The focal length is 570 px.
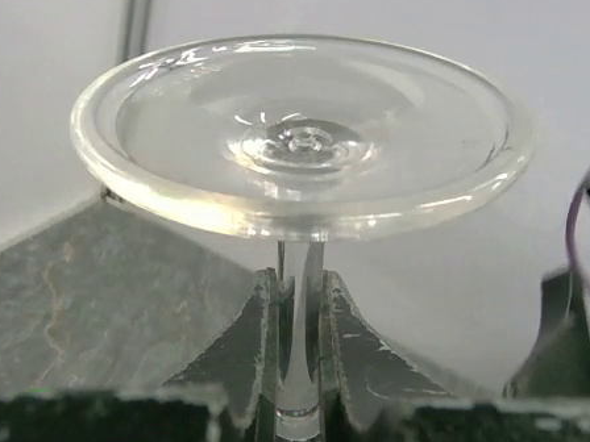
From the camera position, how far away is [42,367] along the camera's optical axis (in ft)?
1.946

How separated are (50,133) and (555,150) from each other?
628mm

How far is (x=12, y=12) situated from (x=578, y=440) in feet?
2.342

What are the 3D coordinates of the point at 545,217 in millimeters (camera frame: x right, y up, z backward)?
(300, 4, -668)

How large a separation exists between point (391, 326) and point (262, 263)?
20.9 cm

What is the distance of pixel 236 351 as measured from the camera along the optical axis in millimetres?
93

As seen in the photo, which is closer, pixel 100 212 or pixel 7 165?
pixel 7 165

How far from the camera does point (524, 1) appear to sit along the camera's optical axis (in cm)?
59.2

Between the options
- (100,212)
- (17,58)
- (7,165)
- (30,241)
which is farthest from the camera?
(100,212)

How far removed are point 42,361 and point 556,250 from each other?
0.595m

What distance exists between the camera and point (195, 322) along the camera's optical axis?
70.7 centimetres

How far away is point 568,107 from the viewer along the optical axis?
612mm

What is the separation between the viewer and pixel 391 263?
30.53 inches

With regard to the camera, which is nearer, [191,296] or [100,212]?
[191,296]

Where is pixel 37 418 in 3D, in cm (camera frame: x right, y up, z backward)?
(-1.5, -1.2, -3.4)

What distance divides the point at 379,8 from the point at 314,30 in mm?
87

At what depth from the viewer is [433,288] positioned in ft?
2.511

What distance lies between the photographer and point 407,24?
650 mm

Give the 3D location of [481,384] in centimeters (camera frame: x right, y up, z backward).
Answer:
(24.9, -21.9, -75.2)

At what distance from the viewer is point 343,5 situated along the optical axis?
67.2 centimetres

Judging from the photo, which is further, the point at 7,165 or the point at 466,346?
the point at 466,346

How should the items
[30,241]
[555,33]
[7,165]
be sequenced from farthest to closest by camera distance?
[30,241], [7,165], [555,33]

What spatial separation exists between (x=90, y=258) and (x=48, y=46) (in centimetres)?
26.8
